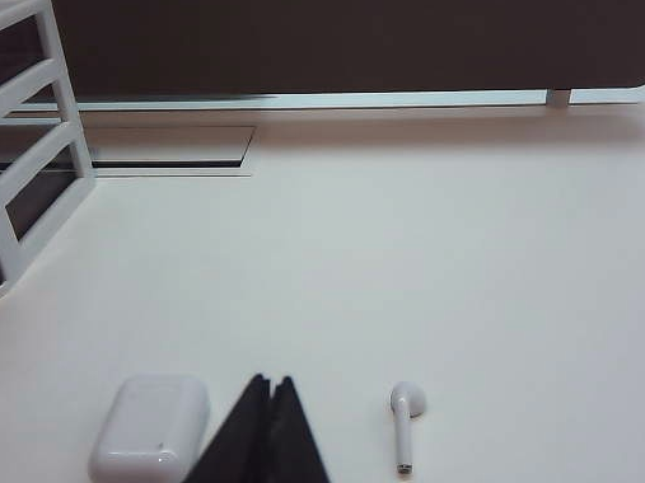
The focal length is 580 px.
The Euclidean distance from the gripper fingertips to the wireless earphone at (405, 420) is 19 cm.
The left-right offset of the earphone case at (148, 428) with respect to the end effector is 7 cm to the left.
Moving straight along its axis, the tool tip reaches the level of the earphone case at (148, 428) after 9 cm.
